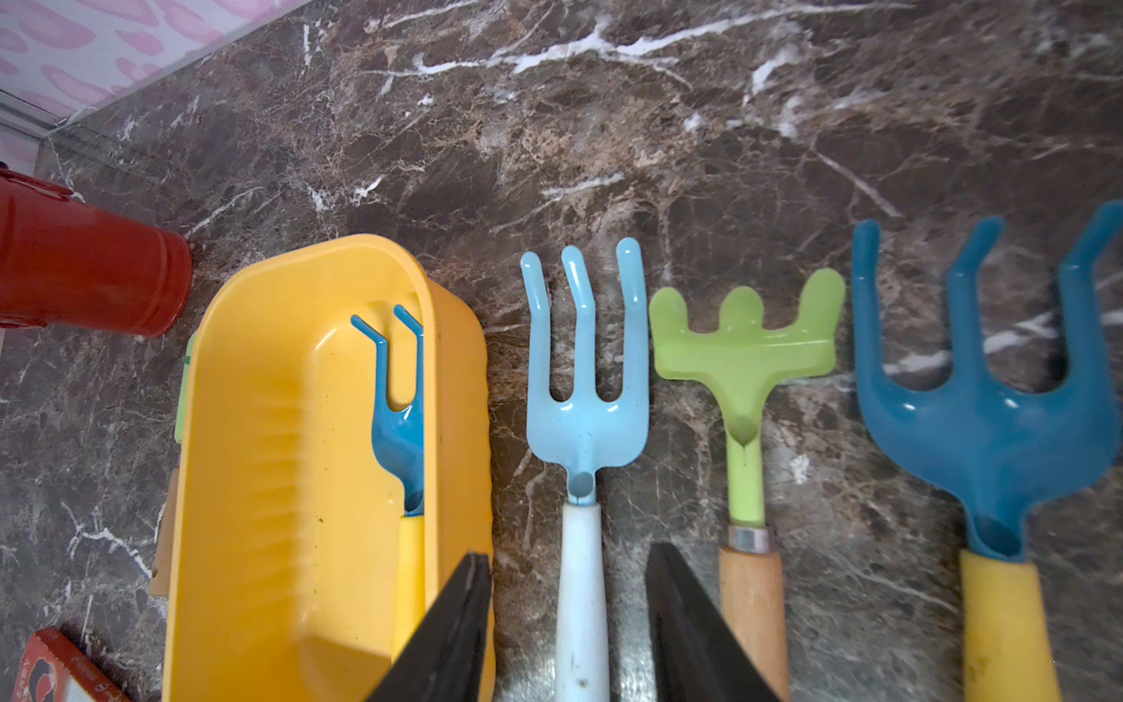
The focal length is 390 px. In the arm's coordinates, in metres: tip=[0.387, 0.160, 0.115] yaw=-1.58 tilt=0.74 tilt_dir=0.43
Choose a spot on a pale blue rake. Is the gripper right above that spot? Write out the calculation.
Pale blue rake: at (583, 396)
Spot straight below the gripper: (636, 508)
Offset right in the image ≈ -0.022 m
Offset up in the image ≈ 0.050 m
Image right, in the arm's axes = (cos(yaw), sin(yaw)) = (cos(-1.58), sin(-1.58)) = (-0.009, -1.000)
Image up, in the arm's axes = (-sin(yaw), cos(yaw)) = (1.000, -0.009)
Move = offset right × image right + offset up × image up = -0.022 × (-0.009, -1.000) + 0.050 × (1.000, -0.009) = (0.050, 0.022) m
Target = tip + move = (0.387, 0.160) + (0.050, 0.022) = (0.437, 0.182) m
Distance to move = √(0.050² + 0.022²) = 0.055 m
Lined up (within 0.02 m)? 0.055 ≥ 0.02, so no
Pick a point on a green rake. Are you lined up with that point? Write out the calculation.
Green rake: at (744, 352)
Spot straight below the gripper: (636, 508)
Offset right in the image ≈ 0.051 m
Offset up in the image ≈ 0.064 m
Image right, in the arm's axes = (cos(yaw), sin(yaw)) = (cos(-1.58), sin(-1.58)) = (-0.009, -1.000)
Image up, in the arm's axes = (-sin(yaw), cos(yaw)) = (1.000, -0.009)
Move = offset right × image right + offset up × image up = 0.051 × (-0.009, -1.000) + 0.064 × (1.000, -0.009) = (0.064, -0.052) m
Target = tip + move = (0.387, 0.160) + (0.064, -0.052) = (0.451, 0.108) m
Distance to move = √(0.064² + (-0.052)²) = 0.082 m
Lined up (within 0.02 m)? 0.082 ≥ 0.02, so no
